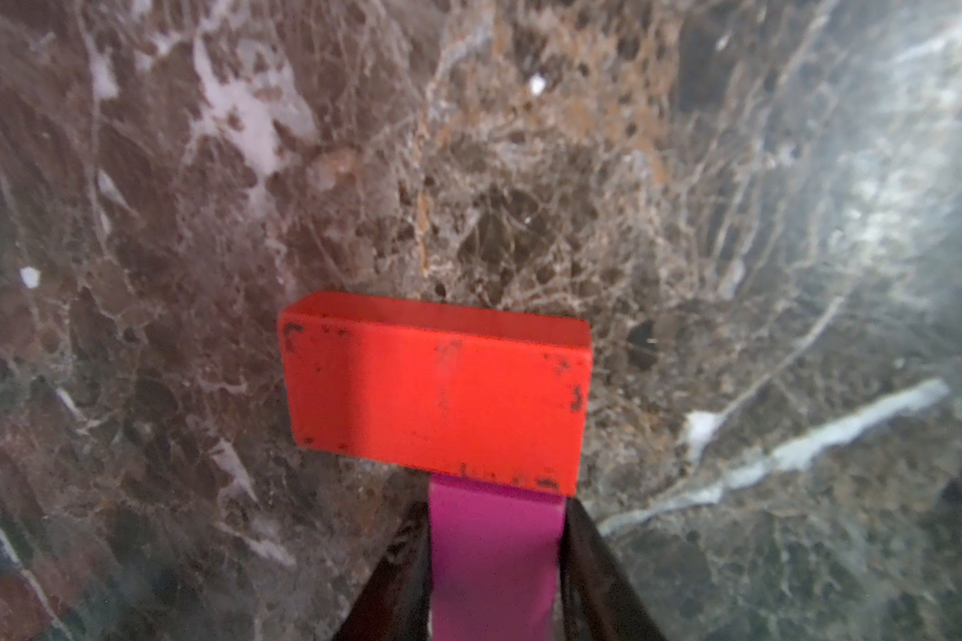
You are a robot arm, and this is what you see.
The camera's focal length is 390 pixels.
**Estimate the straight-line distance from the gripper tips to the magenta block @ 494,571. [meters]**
Approximately 0.011 meters

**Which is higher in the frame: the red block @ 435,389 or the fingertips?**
The red block @ 435,389

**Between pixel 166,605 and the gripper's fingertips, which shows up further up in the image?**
The gripper's fingertips

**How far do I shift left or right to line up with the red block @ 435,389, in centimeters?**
Left by 1.2 centimeters

